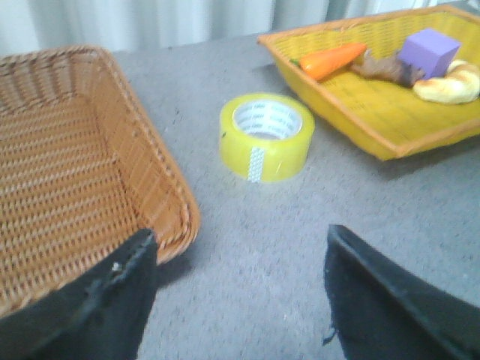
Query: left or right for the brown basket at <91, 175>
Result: left
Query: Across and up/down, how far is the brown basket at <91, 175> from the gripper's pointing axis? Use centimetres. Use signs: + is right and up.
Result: -15.0, -7.3
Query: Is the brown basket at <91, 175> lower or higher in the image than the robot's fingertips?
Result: higher
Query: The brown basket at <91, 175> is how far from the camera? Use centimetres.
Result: 38.2
